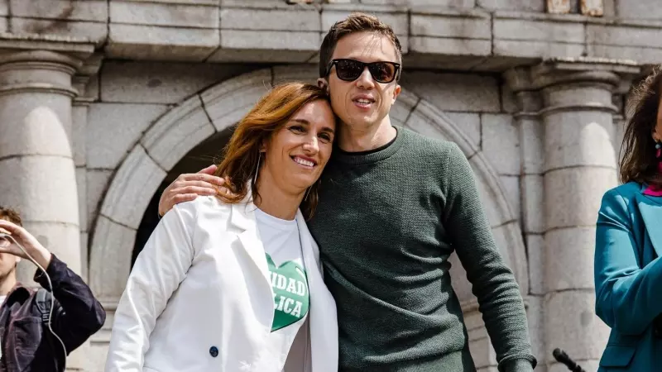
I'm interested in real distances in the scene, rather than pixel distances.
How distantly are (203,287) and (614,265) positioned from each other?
4.11ft

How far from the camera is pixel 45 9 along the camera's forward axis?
28.8 feet

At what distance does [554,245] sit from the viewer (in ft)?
31.7

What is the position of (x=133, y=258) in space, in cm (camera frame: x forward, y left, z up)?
(1226, 167, -61)

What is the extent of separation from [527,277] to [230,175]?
17.2 ft

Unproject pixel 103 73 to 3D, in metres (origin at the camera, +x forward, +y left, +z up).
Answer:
(9.19, 1.45, 0.71)

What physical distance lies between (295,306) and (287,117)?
624 millimetres

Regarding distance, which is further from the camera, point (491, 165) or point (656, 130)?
point (491, 165)

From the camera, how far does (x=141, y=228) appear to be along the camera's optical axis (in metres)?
12.9

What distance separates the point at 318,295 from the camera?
4.56 meters

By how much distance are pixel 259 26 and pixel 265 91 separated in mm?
540

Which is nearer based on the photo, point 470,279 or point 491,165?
point 470,279

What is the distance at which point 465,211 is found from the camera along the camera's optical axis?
4676 millimetres

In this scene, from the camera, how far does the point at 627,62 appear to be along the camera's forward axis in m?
9.70

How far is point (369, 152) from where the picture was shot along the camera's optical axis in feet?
15.6

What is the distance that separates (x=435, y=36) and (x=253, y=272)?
16.8 feet

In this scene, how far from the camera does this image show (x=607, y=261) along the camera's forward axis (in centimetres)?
438

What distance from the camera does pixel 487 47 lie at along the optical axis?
950 cm

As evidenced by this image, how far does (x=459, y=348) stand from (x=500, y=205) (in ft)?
17.1

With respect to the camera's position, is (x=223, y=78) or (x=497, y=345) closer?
(x=497, y=345)

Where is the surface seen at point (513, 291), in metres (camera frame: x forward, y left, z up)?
(4.67, -0.59, -0.34)
